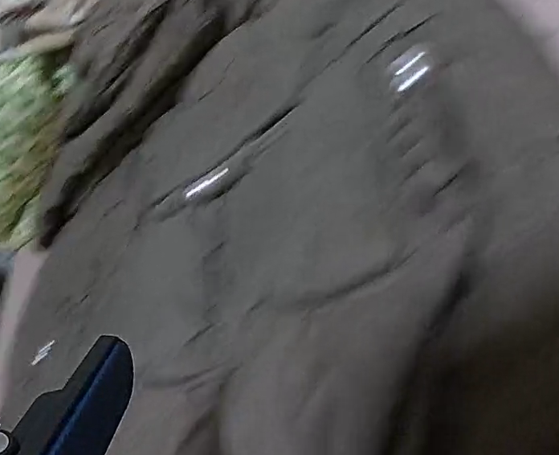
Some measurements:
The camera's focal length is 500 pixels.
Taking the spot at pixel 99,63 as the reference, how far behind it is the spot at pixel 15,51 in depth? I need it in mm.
The distance from the camera to the spot at pixel 15,51 exceeds that to the spot at pixel 99,63 by 283 millimeters.
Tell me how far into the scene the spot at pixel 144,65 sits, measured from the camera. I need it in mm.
Looking through the camera, the spot at pixel 144,65 is about 378 millimeters away.
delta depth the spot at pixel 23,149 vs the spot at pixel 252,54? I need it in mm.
From the camera, the spot at pixel 23,149 is more distant than the spot at pixel 252,54 by 528 millimeters.
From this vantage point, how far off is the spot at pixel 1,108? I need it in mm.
The picture puts the spot at pixel 1,108 at a depth of 733 millimeters.
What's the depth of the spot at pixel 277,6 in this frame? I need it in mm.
From the look of it, the spot at pixel 277,6 is 259 millimeters from the camera.
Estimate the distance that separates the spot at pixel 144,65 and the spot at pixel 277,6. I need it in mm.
Measured point to point, the spot at pixel 144,65 and the spot at pixel 277,6 are 162 millimeters apart.
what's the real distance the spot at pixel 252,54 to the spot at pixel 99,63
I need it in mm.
The spot at pixel 99,63 lies at a distance from the spot at pixel 252,54 of about 230 millimeters.
